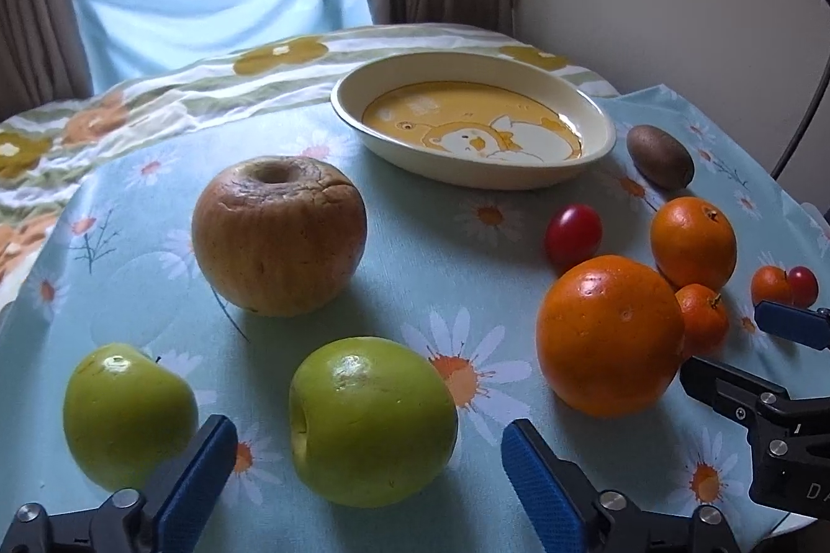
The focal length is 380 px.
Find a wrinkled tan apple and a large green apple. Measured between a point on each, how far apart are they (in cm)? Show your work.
Wrinkled tan apple: at (279, 228), depth: about 12.2 cm
Large green apple: at (372, 410), depth: about 9.5 cm
Gap across the image: about 6.1 cm
Depth gap = 12.2 - 9.5 = 2.7 cm
Total distance = sqrt(gap across the image^2 + depth gap^2) = sqrt(6.1^2 + 2.7^2) = 6.7 cm
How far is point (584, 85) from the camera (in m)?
0.65
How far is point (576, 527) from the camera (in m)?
0.06
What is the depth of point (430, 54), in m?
0.28
